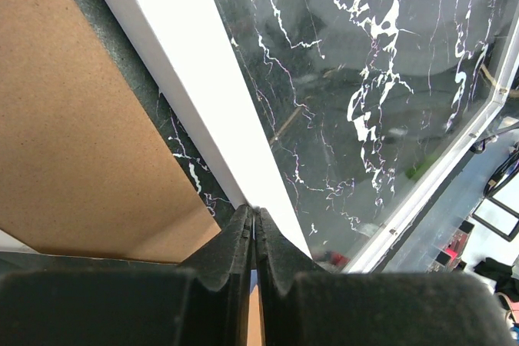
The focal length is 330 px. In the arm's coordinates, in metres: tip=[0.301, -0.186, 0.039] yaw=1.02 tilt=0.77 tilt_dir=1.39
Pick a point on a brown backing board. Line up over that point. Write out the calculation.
Brown backing board: pixel (58, 167)
Where the gripper would land: (222, 187)
Error right in the image ≈ -0.062 m
Error up in the image ≈ 0.042 m
Image right, in the arm's axes = (cos(yaw), sin(yaw)) = (cos(1.02), sin(1.02)) = (0.523, 0.852)
Image up, in the arm's axes = (-sin(yaw), cos(yaw)) = (-0.852, 0.523)
Move = error right · image right + error up · image up = -0.062 · (0.523, 0.852) + 0.042 · (-0.852, 0.523) = (-0.068, -0.031) m
Target = tip + move = (0.301, -0.186) + (-0.068, -0.031) = (0.233, -0.217) m
Length of the move = √((-0.068)² + (-0.031)²) = 0.075 m
Already lined up (within 0.02 m)? 0.075 ≥ 0.02, so no
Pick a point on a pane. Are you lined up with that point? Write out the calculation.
Pane: pixel (364, 55)
Where the gripper would land: (222, 187)
Error right in the image ≈ 0.105 m
Error up in the image ≈ 0.043 m
Image right, in the arm's axes = (cos(yaw), sin(yaw)) = (cos(1.02), sin(1.02)) = (0.523, 0.852)
Image up, in the arm's axes = (-sin(yaw), cos(yaw)) = (-0.852, 0.523)
Move = error right · image right + error up · image up = 0.105 · (0.523, 0.852) + 0.043 · (-0.852, 0.523) = (0.018, 0.112) m
Target = tip + move = (0.301, -0.186) + (0.018, 0.112) = (0.319, -0.074) m
Length of the move = √(0.018² + 0.112²) = 0.113 m
Lined up (within 0.02 m)? 0.113 ≥ 0.02, so no
